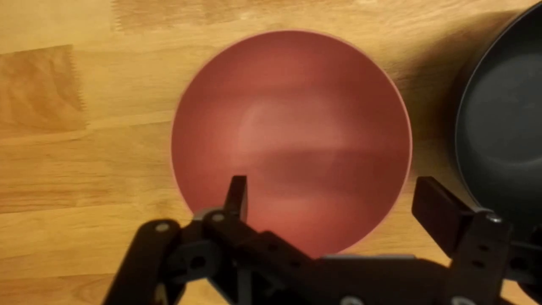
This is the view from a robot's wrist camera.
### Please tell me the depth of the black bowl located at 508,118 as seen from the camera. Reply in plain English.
Looks like 0.262 meters.

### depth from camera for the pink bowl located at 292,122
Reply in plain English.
I'd estimate 0.280 meters.

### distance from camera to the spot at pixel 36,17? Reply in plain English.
The camera is 0.277 meters from the spot at pixel 36,17.

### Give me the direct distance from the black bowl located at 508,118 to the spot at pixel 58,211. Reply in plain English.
It's about 0.433 meters.

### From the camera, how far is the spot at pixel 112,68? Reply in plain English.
Its depth is about 0.282 meters.

